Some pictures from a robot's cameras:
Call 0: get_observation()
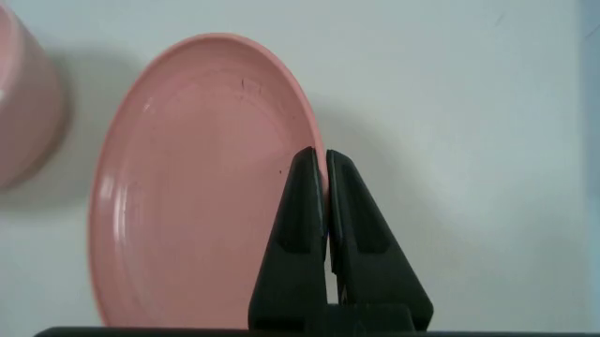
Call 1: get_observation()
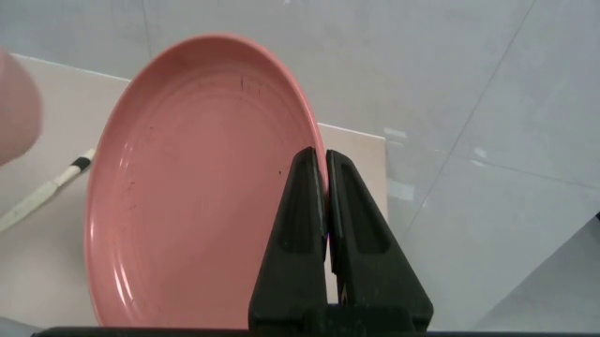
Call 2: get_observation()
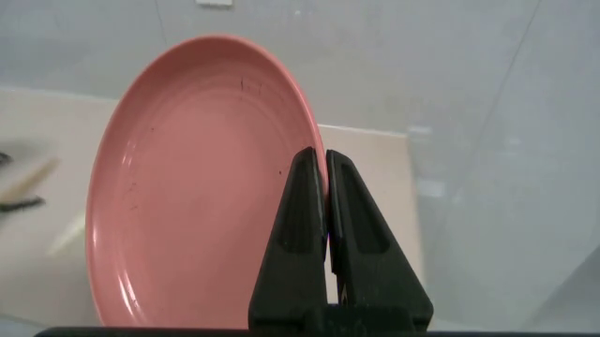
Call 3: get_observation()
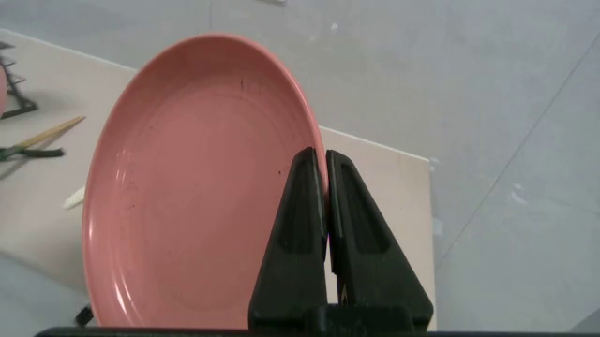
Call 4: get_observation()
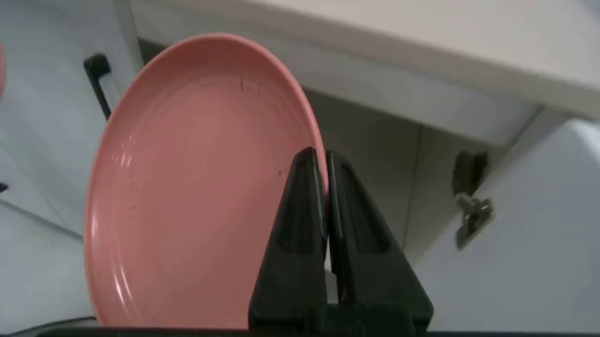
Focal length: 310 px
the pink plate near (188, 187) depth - 17.3 centimetres
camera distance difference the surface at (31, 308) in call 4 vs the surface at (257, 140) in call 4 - 61.1 centimetres
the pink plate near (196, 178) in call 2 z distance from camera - 16.9 centimetres
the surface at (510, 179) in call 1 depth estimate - 71.6 centimetres
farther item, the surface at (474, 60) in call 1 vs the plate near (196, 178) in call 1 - the surface at (474, 60) in call 1
